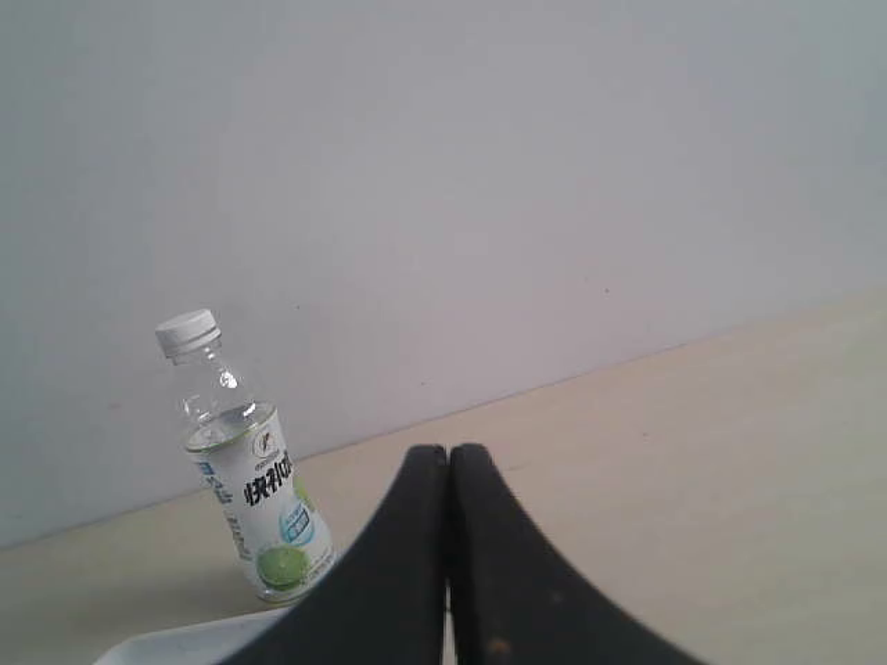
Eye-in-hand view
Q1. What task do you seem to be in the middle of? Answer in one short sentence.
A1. I seem to be approaching a drink bottle, perhaps to pick it up.

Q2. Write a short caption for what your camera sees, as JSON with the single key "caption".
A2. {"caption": "A drink bottle with a white cap stands on a pale surface in front of a plain wall"}

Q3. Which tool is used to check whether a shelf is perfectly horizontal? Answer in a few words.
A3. A spirit level

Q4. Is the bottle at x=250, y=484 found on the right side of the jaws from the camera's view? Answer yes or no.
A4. No.

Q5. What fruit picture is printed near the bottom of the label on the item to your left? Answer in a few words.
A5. A green lime slice

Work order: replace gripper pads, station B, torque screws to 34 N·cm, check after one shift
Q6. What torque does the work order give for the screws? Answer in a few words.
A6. 34 N·cm

